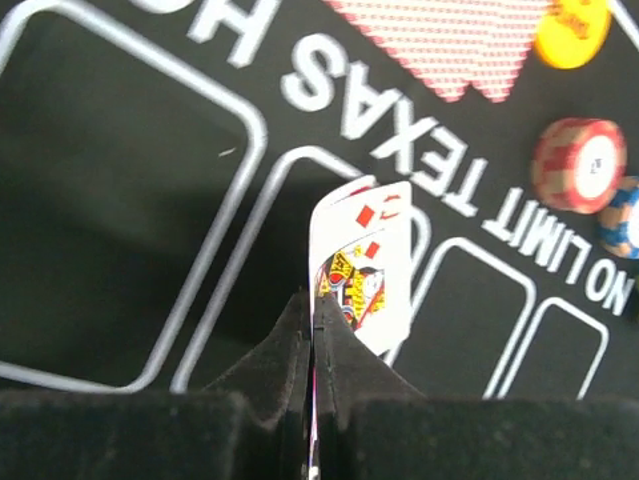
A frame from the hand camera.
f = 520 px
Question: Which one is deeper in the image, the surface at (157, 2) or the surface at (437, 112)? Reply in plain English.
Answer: The surface at (437, 112) is further away.

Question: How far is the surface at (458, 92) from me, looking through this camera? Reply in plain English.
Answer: I'd estimate 19.3 centimetres.

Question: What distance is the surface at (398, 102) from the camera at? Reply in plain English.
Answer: Its depth is about 18.1 centimetres.

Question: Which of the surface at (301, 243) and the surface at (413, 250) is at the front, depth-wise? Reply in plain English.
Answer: Looks like the surface at (301, 243).

